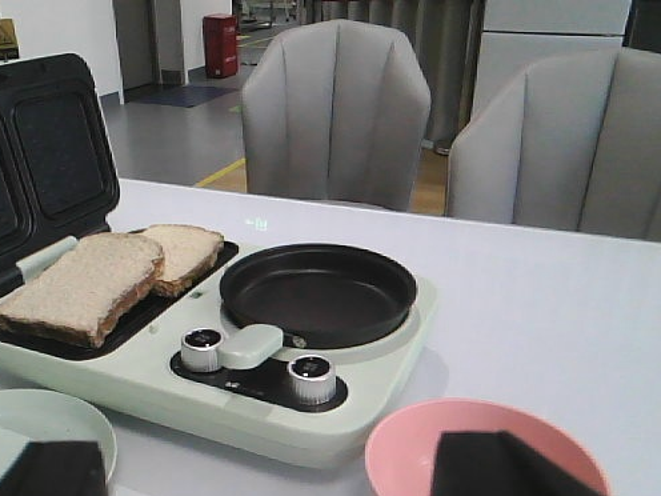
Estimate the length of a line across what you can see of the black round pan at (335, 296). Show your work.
True span ~ 15.6 cm
Opposite edges: (221, 296), (415, 296)
Apparent span = 415 - 221 = 194 px
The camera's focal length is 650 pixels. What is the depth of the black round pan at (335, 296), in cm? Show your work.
Depth = focal length * true span / apparent span = 650 * 15.6 / 194 = 52.3 cm
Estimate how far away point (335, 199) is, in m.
1.875
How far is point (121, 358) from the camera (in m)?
0.488
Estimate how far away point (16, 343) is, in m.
0.515
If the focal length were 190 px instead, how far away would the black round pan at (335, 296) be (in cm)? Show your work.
Depth = focal length * true span / apparent span = 190 * 15.6 / 194 = 15.3 cm
